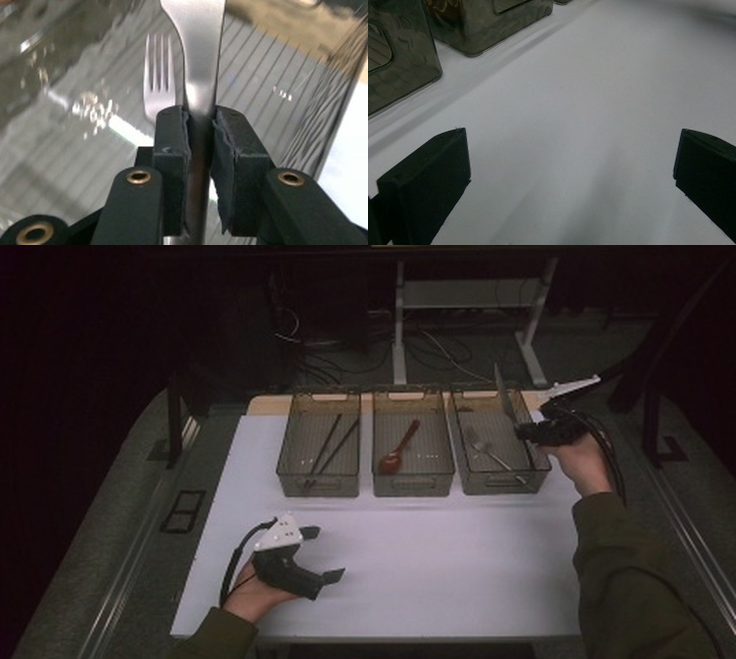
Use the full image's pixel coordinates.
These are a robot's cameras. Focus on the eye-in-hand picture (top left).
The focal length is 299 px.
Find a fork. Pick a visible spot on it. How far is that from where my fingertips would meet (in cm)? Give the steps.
Where the fingertips would meet: pixel (191, 125), depth ~ 11.2 cm
Fork: pixel (159, 70), depth ~ 23.9 cm
Ahead = object depth - fingertip depth = 23.9 - 11.2 = 12.7 cm
Right of the fingertips ~ -1.6 cm
Down from the fingertips ~ -3.7 cm
Distance = sqrt(ahead**2 + right**2 + down**2) = sqrt(12.7**2 + (-1.6)**2 + (-3.7)**2) = 13.3 cm
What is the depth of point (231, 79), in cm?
23.9
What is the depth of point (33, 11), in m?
0.176
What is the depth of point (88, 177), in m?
0.198
